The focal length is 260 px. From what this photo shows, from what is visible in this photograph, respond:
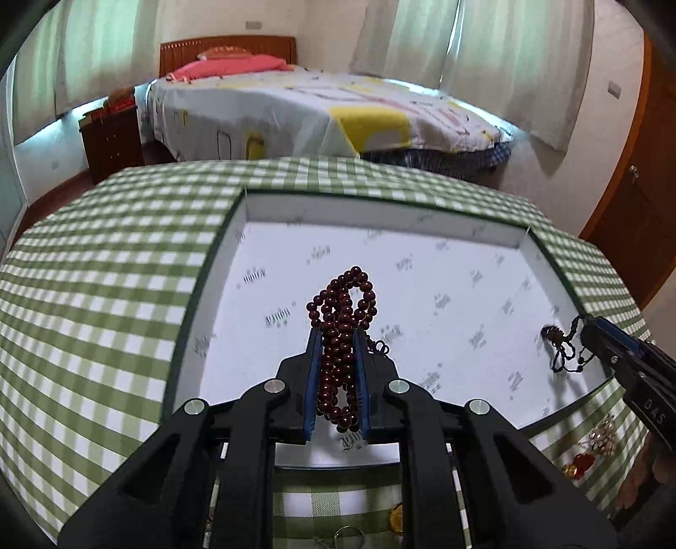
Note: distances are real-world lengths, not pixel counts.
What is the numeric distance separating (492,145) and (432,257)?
3.943ft

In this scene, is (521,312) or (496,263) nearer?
(521,312)

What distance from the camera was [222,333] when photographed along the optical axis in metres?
0.15

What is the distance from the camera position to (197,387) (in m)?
0.12

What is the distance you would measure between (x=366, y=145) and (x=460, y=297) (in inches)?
14.16

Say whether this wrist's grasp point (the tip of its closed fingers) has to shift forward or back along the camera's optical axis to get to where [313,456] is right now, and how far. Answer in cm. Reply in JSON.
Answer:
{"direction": "back", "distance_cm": 1.9}

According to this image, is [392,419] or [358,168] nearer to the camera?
[392,419]

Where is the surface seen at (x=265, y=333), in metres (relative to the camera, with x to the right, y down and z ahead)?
(-0.047, 0.039, 0.160)

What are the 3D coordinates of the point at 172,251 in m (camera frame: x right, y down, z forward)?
(-0.149, -0.019, 0.200)

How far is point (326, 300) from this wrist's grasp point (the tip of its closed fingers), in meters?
0.02

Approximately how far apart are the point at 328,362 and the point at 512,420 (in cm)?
14.3

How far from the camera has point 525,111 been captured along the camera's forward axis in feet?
3.28

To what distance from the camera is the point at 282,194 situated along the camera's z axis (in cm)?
22.4

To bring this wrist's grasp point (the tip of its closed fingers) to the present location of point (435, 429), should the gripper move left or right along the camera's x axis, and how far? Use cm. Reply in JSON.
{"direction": "right", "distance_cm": 2.6}

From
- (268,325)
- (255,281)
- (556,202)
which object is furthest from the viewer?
(556,202)

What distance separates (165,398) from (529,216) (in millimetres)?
603

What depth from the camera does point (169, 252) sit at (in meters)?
0.20

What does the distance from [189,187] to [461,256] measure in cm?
32.4

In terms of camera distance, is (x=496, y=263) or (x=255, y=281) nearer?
(x=255, y=281)

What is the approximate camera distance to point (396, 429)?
0.06 m

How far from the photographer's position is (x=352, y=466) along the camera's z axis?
4.26 inches

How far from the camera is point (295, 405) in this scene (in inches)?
2.73

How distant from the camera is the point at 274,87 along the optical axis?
53.5 centimetres

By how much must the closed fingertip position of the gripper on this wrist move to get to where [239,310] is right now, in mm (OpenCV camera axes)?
(-68, -9, 39)

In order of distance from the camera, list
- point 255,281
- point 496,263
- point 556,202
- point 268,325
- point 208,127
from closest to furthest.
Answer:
point 268,325
point 255,281
point 496,263
point 208,127
point 556,202

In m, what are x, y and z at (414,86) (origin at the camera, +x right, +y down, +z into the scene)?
(0.527, -1.295, 1.415)

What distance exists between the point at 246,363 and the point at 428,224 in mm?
212
